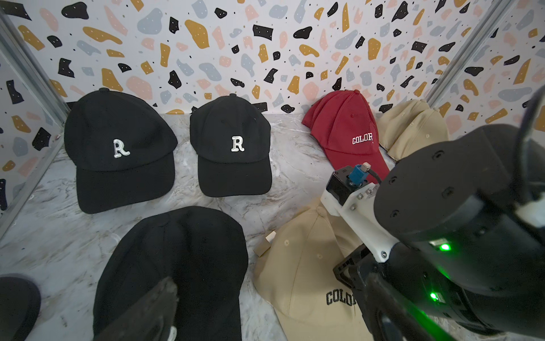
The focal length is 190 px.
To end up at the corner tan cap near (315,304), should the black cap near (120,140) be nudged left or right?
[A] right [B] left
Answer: [A] right
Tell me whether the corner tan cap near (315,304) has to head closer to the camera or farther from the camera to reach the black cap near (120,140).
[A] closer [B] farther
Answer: [B] farther
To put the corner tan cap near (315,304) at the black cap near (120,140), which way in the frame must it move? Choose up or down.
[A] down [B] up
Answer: [B] up
